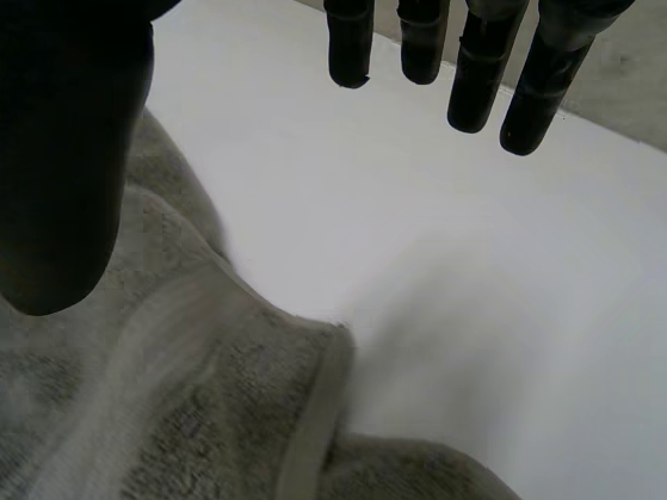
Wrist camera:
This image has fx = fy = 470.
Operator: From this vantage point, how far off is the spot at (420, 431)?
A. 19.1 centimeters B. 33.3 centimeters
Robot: B
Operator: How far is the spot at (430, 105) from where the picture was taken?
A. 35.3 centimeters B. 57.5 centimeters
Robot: B
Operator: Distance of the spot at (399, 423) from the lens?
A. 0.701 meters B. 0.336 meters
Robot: B
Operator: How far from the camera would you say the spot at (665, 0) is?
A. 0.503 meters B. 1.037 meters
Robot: A
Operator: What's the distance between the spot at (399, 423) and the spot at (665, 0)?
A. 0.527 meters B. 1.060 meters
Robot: A
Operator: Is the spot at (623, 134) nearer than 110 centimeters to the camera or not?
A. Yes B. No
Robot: A
